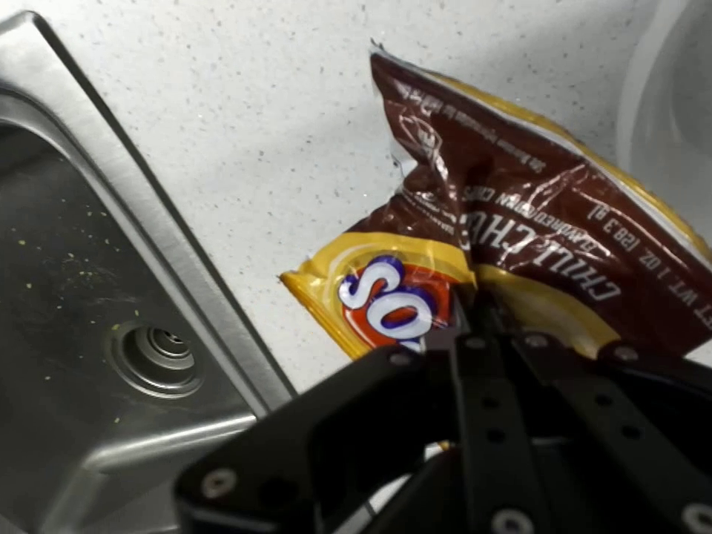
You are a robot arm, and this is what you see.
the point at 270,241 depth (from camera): 37.1 cm.
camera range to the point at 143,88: 32.7 cm.
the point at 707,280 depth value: 14.3 cm.
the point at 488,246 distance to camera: 16.0 cm.
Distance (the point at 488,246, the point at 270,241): 23.3 cm.
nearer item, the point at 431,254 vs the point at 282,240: The point at 431,254.
